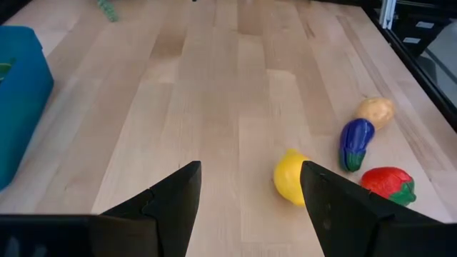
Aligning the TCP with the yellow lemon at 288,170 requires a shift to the right.
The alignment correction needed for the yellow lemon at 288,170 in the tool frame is 46 mm to the right and 59 mm down.
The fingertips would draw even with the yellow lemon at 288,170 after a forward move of 103 mm.
